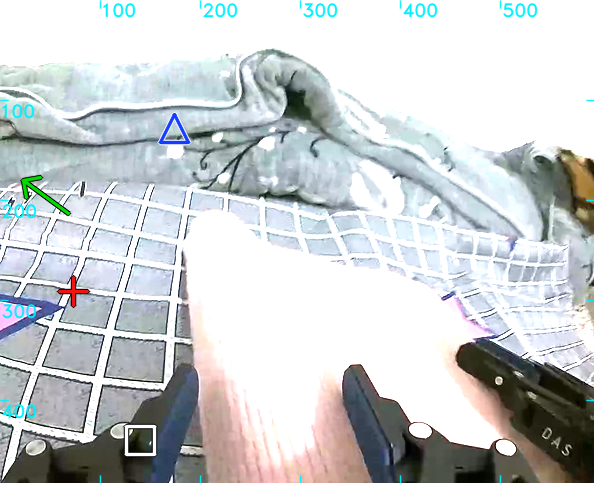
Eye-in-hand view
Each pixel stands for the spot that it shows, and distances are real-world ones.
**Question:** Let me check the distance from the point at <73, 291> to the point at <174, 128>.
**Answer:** 226 mm

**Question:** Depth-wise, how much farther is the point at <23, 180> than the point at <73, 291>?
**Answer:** 63 mm

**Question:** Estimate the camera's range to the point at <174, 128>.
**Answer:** 328 mm

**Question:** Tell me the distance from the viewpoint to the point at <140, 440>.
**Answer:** 60 mm

